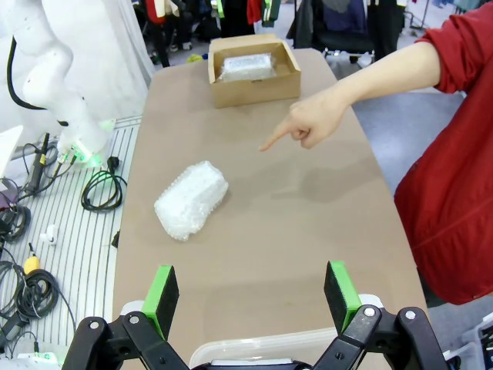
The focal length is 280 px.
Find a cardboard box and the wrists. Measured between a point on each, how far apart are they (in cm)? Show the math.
Cardboard box: pixel (254, 85), depth: about 70.9 cm
Wrists: pixel (344, 94), depth: about 42.9 cm
Difference across the image: about 18.6 cm
Depth difference = 70.9 - 42.9 = 28.0 cm
Straight-line distance = sqrt(difference across the image^2 + depth difference^2) = sqrt(18.6^2 + 28.0^2) = 33.6 cm
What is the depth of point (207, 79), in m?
0.85
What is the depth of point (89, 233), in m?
0.73
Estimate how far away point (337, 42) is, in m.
2.07
